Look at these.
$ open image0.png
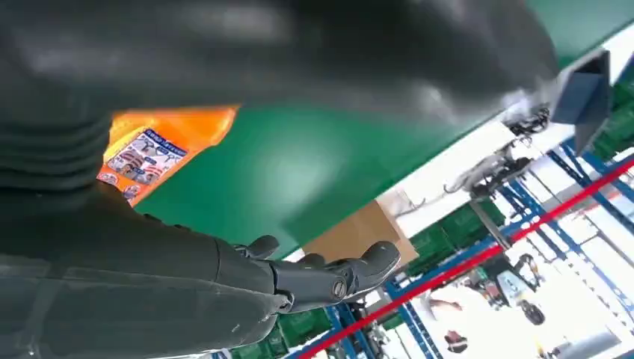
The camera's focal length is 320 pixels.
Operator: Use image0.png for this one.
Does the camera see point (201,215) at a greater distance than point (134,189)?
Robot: Yes
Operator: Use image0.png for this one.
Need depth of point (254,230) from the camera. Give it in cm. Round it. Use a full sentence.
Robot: The camera is separated from point (254,230) by 59 cm.
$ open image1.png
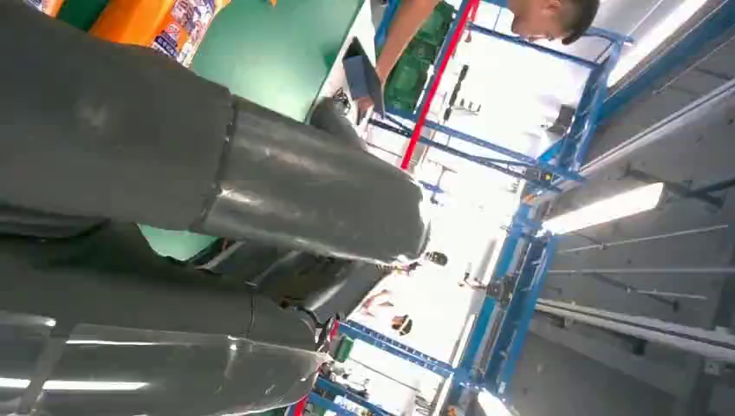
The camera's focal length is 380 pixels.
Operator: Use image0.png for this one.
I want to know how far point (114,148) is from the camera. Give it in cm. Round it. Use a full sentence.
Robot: The estimated depth of point (114,148) from the camera is 26 cm.
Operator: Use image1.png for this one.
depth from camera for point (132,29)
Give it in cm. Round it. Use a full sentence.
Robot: Measured from the camera, point (132,29) is 32 cm away.
